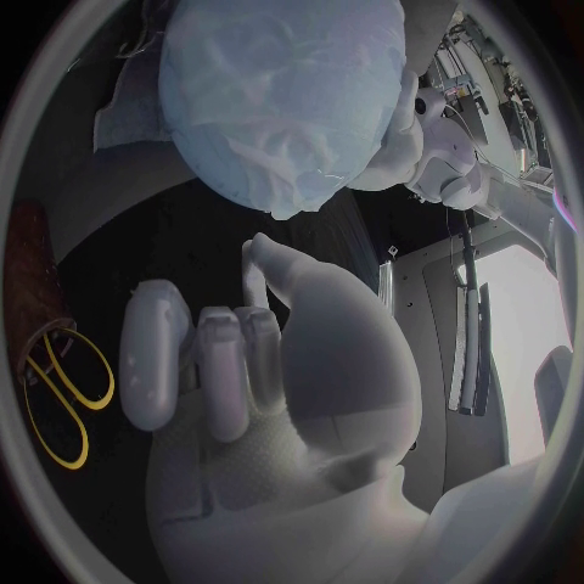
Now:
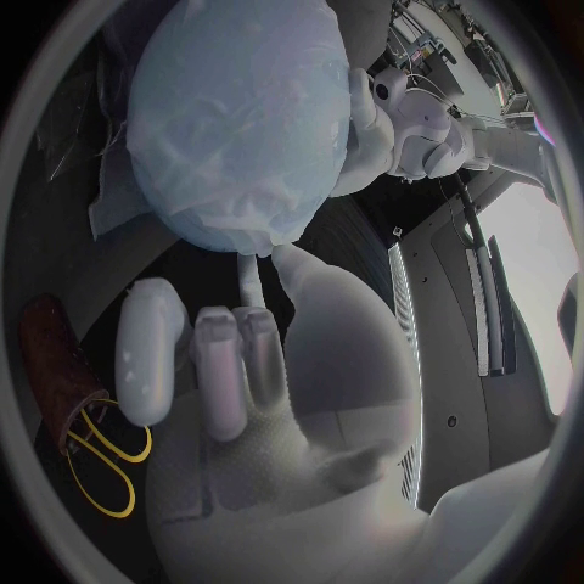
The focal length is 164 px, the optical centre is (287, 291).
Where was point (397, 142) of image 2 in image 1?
[422, 158]
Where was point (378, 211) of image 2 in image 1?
[379, 225]
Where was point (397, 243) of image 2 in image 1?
[389, 262]
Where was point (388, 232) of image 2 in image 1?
[383, 249]
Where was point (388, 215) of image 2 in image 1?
[386, 233]
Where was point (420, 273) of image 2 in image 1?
[407, 297]
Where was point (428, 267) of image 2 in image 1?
[416, 294]
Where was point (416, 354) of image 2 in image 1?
hidden
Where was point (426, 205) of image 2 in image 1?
[426, 235]
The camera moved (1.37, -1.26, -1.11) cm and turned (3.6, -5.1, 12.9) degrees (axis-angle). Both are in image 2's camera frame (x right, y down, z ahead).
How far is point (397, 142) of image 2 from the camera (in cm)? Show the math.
In image 1: (422, 158)
Lens distortion: too large to triangulate
Depth ≈ 14.2 cm
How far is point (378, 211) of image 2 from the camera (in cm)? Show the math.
In image 1: (379, 225)
Lens distortion: too large to triangulate
Depth ≈ 217.2 cm
